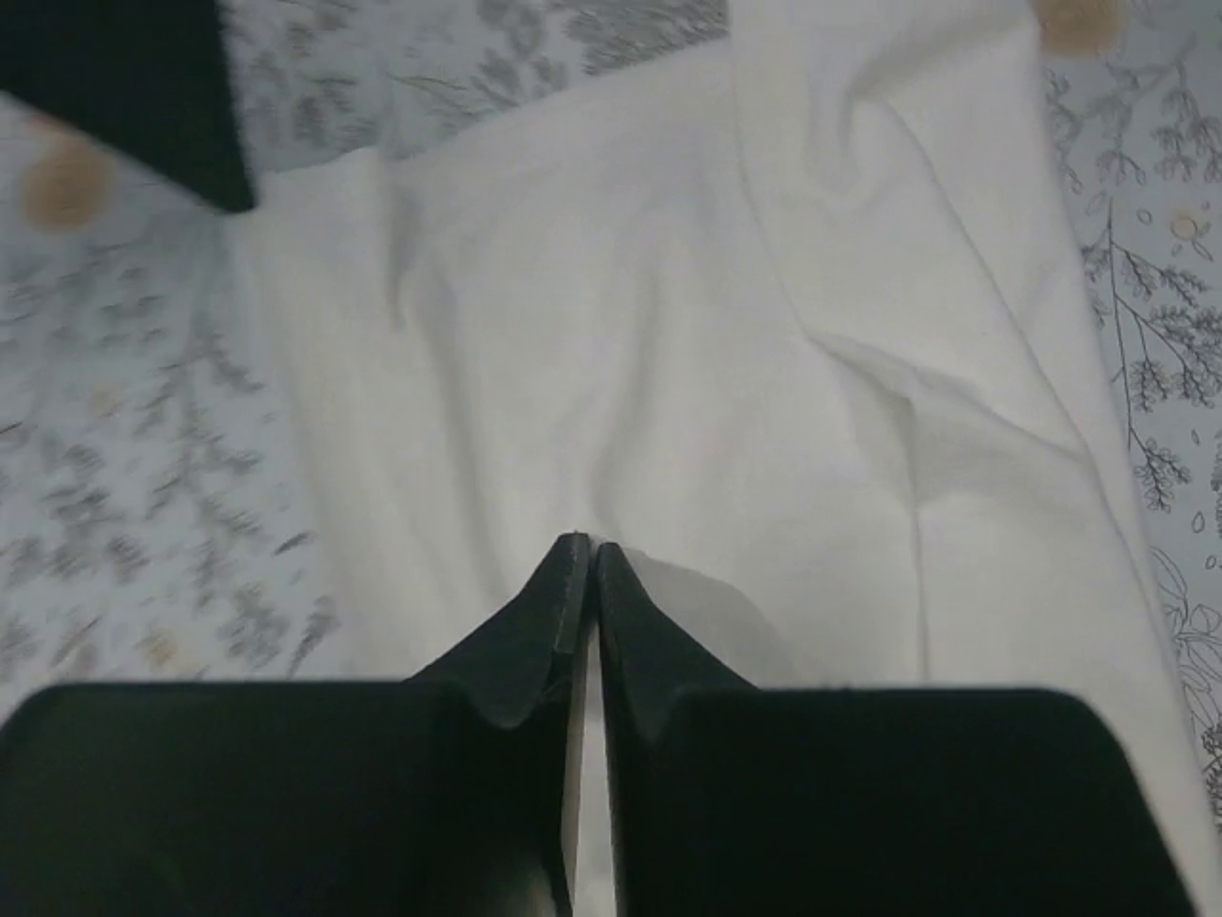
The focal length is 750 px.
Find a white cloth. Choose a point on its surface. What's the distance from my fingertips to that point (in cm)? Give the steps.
Where the fingertips would meet: pixel (589, 556), depth ≈ 14.9 cm
White cloth: pixel (707, 310), depth ≈ 27.2 cm
Ahead = object depth − fingertip depth = 27.2 − 14.9 = 12.3 cm
Right of the fingertips ≈ 4.2 cm
Down from the fingertips ≈ -7.4 cm
Total distance = √(ahead² + right² + down²) = √(12.3² + 4.2² + (-7.4)²) = 15.0 cm
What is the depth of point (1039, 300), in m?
0.264
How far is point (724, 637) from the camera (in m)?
0.248
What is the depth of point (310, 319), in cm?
28.3
